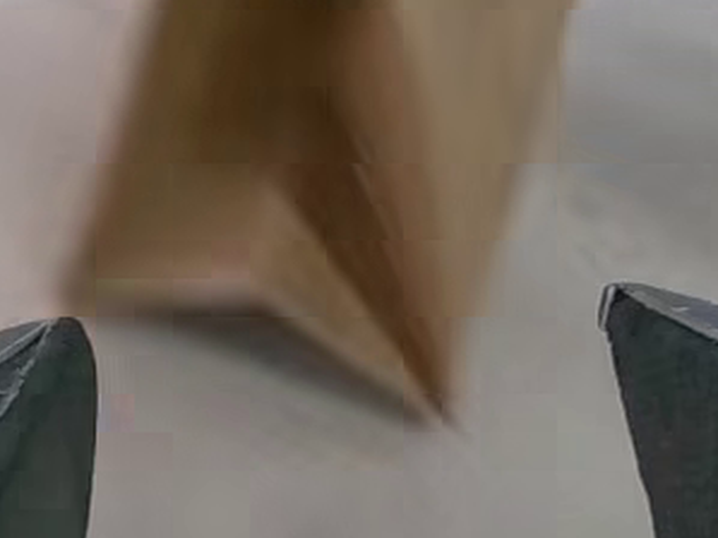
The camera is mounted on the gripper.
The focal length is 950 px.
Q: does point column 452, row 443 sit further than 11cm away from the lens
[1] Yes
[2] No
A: [1]
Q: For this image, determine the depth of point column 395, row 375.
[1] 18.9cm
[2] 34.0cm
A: [1]
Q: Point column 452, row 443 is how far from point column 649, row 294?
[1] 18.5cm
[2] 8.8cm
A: [2]
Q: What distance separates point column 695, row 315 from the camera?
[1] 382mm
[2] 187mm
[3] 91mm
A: [3]
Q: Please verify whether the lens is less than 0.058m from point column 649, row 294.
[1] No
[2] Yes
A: [1]
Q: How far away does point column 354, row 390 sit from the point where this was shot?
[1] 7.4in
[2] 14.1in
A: [1]
